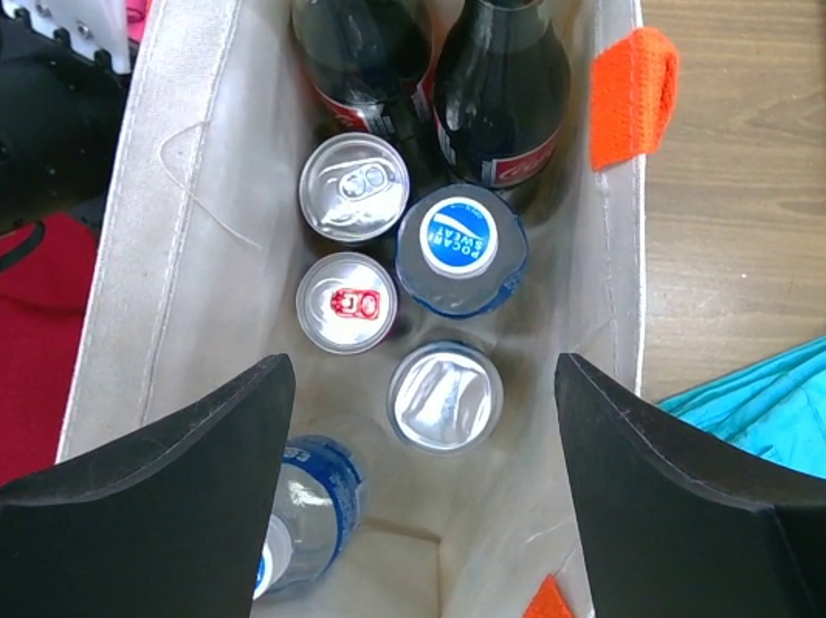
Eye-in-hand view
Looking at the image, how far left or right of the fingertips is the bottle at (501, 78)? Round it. Right by 3 cm.
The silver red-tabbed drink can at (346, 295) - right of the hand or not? No.
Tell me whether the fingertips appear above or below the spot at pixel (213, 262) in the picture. Below.
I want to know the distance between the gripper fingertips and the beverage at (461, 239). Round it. About 9 cm.
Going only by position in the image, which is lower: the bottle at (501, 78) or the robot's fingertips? The robot's fingertips.
